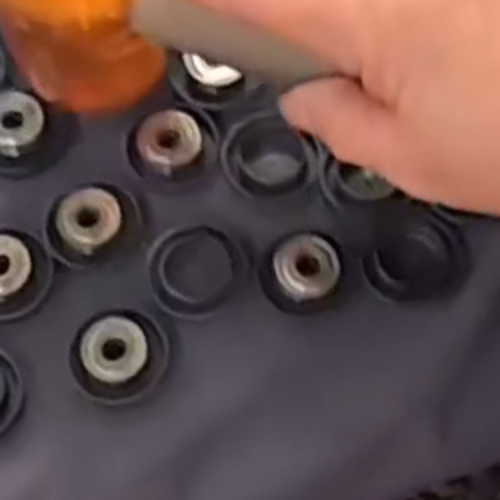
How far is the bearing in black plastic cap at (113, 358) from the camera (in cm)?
36.7
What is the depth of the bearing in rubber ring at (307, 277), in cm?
37.2
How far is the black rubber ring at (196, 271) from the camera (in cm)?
37.7
